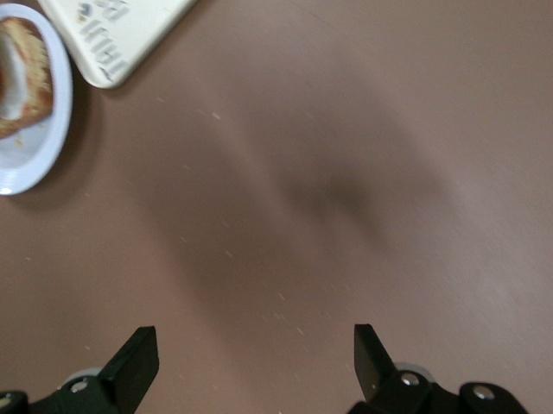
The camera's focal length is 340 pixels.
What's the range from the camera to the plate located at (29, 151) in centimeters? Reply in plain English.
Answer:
The camera sees the plate located at (29, 151) at a depth of 40.0 cm.
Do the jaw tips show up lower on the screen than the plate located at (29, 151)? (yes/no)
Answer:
Yes.
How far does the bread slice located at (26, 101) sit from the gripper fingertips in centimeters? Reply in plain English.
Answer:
Measured at the fingertips, my distance to the bread slice located at (26, 101) is 38.6 cm.
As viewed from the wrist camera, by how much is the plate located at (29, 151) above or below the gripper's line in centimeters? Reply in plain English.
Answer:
On the wrist cam picture, the plate located at (29, 151) is away from where the fingers aim, vertically, by 10.1 cm up.
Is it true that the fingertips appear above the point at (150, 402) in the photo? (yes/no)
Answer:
Yes.
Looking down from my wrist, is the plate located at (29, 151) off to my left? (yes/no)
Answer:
Yes
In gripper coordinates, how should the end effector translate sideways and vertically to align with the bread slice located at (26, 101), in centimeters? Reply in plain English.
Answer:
In the gripper's own frame, pointing the fingers straight at the bread slice located at (26, 101) calls for a shift of 26.9 cm left and 15.5 cm up.
